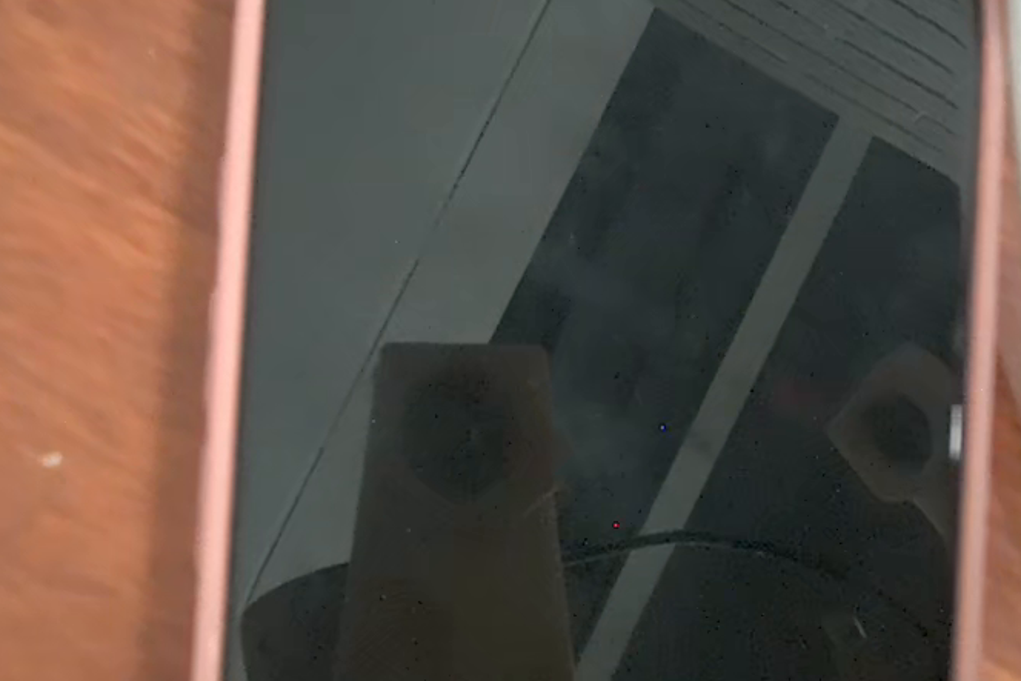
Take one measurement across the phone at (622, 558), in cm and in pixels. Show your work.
Actual span: about 8.1 cm
Edge pixels: (197, 539), (968, 575)
Apparent span = sqrt((968 - 197)^2 + (575 - 539)^2) = 772 px
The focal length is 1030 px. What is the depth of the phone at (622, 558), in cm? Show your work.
Distance = focal length * actual span / apparent span = 1030 * 8.1 / 772 = 10.8 cm
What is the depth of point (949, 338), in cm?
11.4
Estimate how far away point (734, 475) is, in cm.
11.1
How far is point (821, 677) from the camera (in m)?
0.110
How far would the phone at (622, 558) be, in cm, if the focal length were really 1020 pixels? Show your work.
Distance = focal length * actual span / apparent span = 1020 * 8.1 / 772 = 10.7 cm
